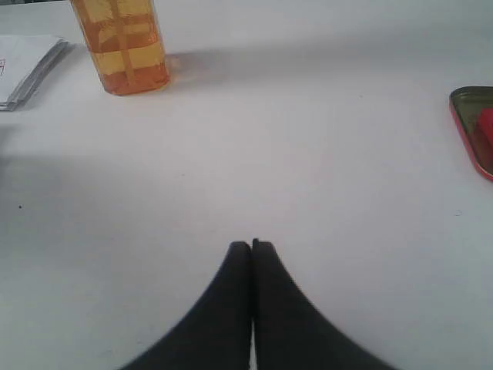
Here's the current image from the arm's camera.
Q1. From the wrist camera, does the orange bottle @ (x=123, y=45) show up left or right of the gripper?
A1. Left, no doubt.

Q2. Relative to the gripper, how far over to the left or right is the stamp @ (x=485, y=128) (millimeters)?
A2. About 212mm to the right.

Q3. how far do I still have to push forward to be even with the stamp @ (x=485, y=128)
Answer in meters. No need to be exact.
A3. Roughly 0.23m ahead of the tips.

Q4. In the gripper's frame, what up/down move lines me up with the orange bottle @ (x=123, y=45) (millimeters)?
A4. It's 52mm up in the gripper's frame.

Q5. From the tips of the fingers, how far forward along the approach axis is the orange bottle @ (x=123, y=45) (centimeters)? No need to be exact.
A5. 31cm more.

